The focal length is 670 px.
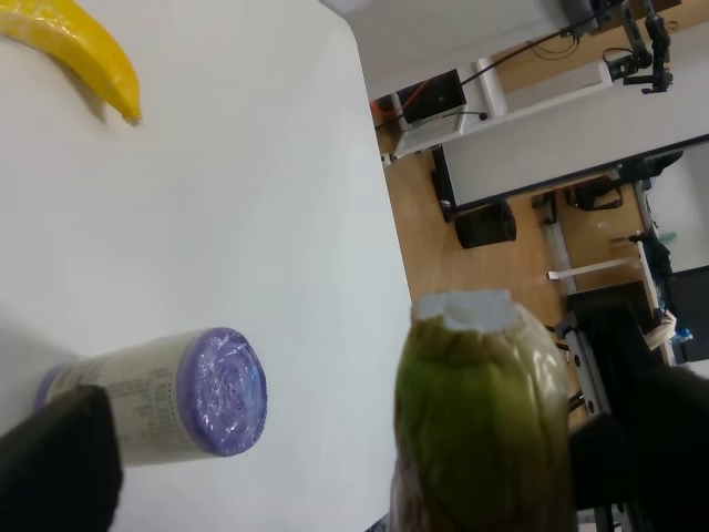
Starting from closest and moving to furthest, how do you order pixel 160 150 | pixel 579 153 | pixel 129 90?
pixel 129 90, pixel 160 150, pixel 579 153

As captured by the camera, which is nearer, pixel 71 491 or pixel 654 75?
pixel 71 491

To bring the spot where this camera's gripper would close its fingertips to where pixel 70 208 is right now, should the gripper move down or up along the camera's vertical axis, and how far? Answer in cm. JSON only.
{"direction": "up", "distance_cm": 6.5}

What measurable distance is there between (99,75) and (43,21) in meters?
0.046

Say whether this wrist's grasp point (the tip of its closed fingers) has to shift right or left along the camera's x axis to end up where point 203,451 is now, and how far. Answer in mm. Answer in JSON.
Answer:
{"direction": "left", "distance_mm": 78}

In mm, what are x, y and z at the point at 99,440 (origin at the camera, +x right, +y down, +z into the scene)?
(-43, 29, 113)

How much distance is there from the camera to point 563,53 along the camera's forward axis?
3.793m

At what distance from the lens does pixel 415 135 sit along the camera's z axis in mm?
3567

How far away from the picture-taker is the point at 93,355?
0.417 meters

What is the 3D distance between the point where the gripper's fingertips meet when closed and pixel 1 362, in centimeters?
31.1

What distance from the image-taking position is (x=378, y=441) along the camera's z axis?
2.369ft

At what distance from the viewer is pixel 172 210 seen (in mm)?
514

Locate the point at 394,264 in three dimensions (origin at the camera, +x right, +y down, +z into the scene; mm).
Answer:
(48, -4, 883)

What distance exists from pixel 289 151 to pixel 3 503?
633mm

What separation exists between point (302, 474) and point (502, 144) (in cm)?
392.4

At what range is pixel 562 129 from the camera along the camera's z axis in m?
4.126

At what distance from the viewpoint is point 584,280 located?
5.652 metres

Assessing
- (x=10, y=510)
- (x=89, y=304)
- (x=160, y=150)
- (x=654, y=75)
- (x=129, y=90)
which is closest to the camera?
(x=10, y=510)

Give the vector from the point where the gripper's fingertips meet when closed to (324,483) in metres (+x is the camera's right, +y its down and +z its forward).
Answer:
(-0.034, 0.167, 0.492)

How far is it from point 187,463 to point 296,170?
34.0cm

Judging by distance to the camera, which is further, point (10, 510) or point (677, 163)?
point (677, 163)

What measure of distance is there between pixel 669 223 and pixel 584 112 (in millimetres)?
1618

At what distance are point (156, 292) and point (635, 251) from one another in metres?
5.463

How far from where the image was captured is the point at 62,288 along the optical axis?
409 millimetres

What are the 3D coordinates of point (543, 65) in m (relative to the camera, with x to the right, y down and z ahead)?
(1.048, -1.142, 3.853)

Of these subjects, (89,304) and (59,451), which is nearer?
(59,451)

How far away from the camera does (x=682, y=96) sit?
12.706ft
